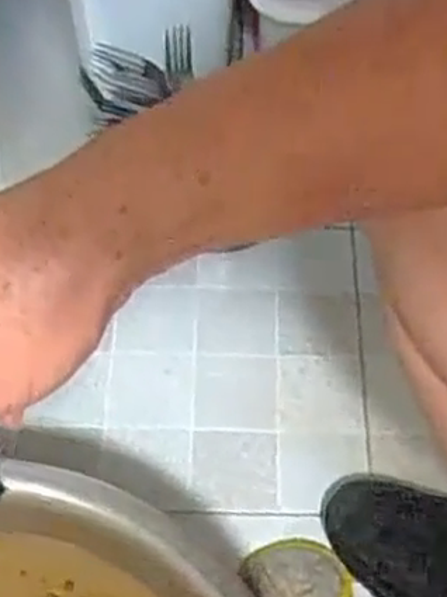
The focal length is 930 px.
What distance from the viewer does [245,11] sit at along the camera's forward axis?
2.973ft

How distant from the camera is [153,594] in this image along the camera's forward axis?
0.609 meters

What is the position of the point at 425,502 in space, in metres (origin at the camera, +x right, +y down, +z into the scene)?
(0.142, 0.144, 0.654)

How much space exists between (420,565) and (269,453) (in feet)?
0.589

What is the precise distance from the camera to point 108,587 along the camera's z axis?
0.614m

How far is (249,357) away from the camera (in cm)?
84.2

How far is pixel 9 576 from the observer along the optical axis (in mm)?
618

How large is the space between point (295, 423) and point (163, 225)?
53.8 centimetres

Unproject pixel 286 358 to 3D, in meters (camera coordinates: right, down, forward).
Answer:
(0.056, 0.055, 0.841)

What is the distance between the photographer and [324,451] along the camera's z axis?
2.602 ft

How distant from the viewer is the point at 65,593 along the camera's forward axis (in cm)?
61.5

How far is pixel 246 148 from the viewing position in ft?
0.952

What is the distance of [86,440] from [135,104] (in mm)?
295

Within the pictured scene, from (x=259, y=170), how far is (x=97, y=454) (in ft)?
1.708

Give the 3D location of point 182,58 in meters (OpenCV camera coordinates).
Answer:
(-0.039, -0.222, 0.886)

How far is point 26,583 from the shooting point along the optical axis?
617 mm

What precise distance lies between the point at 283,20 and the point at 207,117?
0.630 metres
